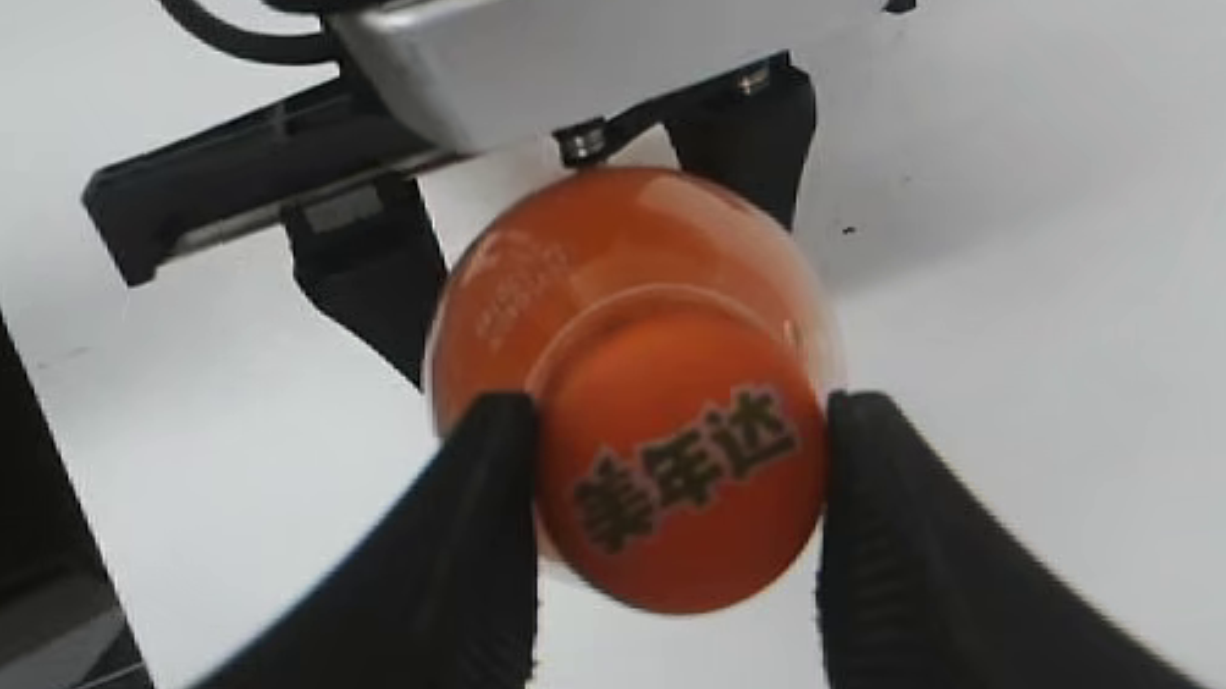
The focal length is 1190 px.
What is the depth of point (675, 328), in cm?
11.3
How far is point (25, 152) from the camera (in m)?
0.339
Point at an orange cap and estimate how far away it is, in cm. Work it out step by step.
Position in the image: (682, 426)
Edges: (678, 614), (686, 304)
Apparent size = √((686 − 678)² + (614 − 304)²) = 310 px
Real size ≈ 2.9 cm
Distance = focal length × real size / apparent size = 1190 × 2.9 / 310 = 11.1 cm
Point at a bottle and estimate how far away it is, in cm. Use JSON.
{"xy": [660, 323], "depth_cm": 11.3}
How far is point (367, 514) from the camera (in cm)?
35.2
